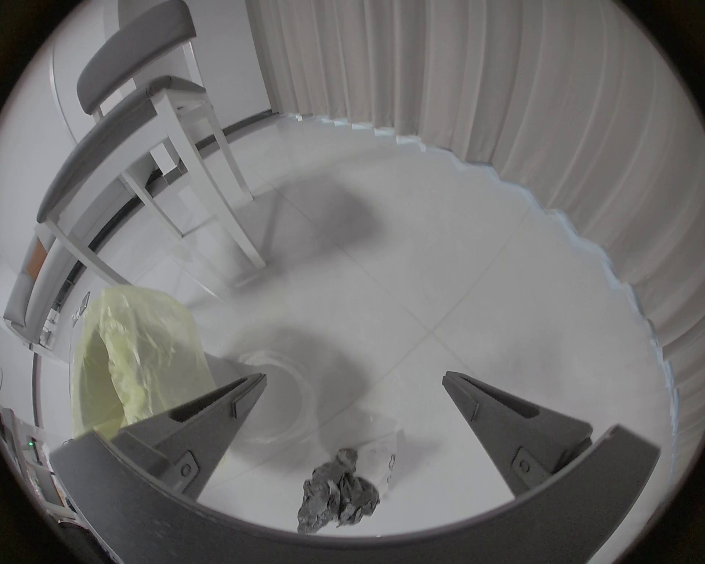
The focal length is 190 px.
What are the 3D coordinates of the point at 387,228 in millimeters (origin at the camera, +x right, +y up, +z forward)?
(95, 143, 493)

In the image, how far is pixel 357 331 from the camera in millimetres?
358

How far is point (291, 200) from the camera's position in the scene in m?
0.608

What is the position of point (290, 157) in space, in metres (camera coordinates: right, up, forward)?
(-0.305, 0.626, 0.827)

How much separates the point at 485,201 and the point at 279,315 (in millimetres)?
717

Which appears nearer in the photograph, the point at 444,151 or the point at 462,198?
the point at 462,198

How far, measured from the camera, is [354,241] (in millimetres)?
478

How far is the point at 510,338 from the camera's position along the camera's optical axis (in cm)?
31.2

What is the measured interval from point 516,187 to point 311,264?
0.861m

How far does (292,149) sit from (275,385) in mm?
1099

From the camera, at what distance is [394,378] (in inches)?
12.08

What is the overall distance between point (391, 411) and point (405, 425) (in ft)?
0.111

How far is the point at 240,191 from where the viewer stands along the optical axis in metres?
0.703

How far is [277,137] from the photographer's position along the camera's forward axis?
3.602 feet

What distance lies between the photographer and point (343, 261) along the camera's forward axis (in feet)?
1.469

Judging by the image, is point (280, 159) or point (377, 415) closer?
point (377, 415)

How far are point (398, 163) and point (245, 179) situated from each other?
2.263ft

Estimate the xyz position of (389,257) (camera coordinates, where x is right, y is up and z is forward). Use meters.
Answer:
(0.089, 0.058, 0.441)

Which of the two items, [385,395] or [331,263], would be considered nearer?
[385,395]

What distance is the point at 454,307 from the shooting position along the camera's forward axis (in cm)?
36.3

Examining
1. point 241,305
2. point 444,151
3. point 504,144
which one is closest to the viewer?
point 241,305

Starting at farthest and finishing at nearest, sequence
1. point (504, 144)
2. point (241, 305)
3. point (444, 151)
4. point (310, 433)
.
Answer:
1. point (444, 151)
2. point (504, 144)
3. point (241, 305)
4. point (310, 433)

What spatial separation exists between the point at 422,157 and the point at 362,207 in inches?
18.28
